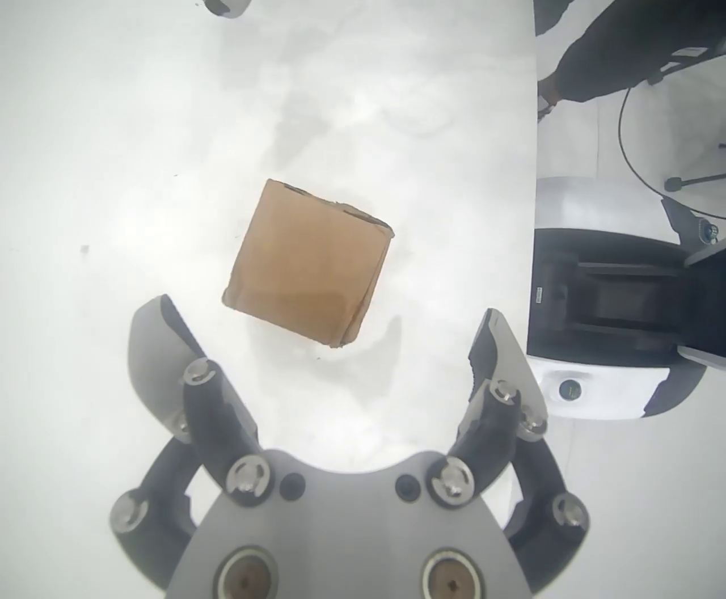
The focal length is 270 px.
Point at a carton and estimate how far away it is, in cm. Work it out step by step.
Location: (309, 269)
Edge pixels: (244, 239), (374, 289)
Size in the image = sqrt((374 - 244)**2 + (289 - 239)**2) = 139 px
Real size ~ 8.2 cm
Distance = focal length * real size / size in the image = 270 * 8.2 / 139 = 15.9 cm
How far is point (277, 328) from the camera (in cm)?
24.3
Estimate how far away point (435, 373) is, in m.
0.25
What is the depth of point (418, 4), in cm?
24.6
